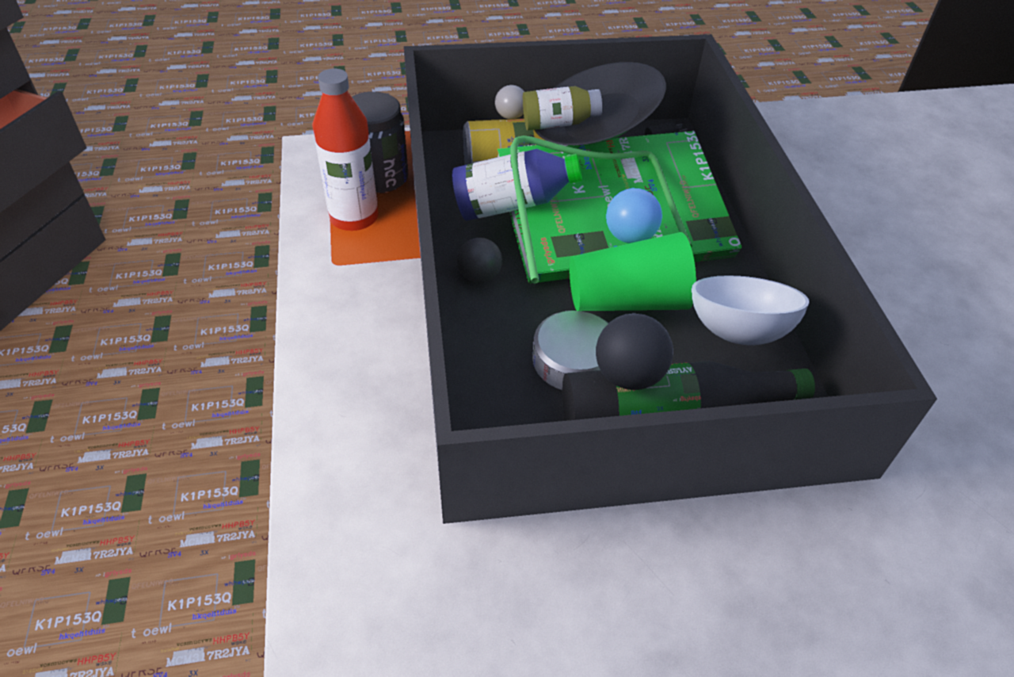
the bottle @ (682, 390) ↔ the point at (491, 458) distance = 0.20 meters.
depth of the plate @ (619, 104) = 0.94 meters.
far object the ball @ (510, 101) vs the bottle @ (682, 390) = The ball.
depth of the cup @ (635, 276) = 0.76 meters.
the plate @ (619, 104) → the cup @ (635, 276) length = 0.28 meters.
